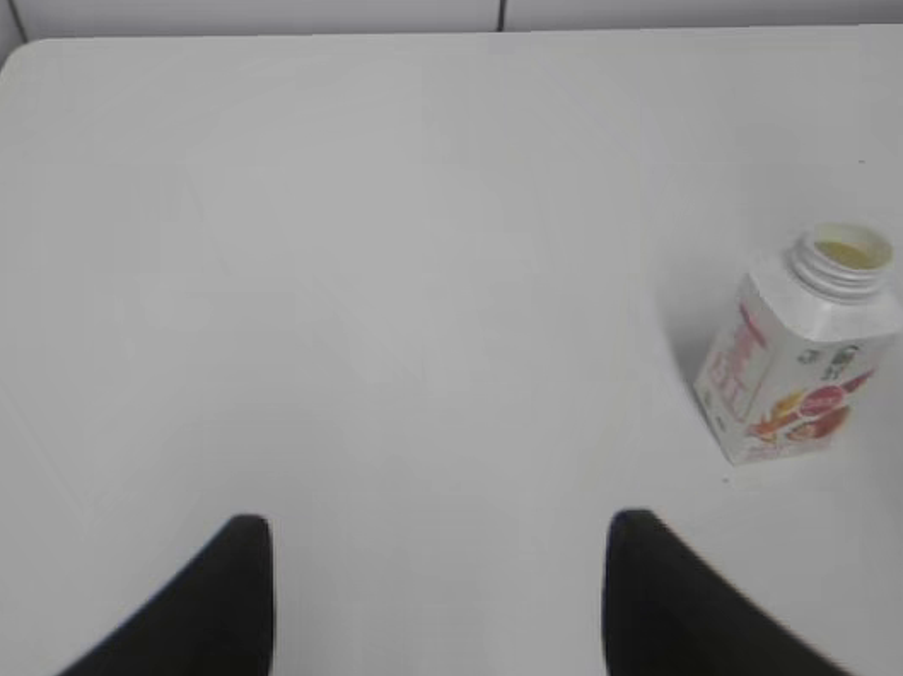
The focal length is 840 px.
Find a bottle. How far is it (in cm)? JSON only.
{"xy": [796, 345], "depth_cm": 35.3}
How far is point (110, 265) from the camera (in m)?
0.498
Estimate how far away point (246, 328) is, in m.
0.465
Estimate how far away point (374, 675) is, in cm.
34.1
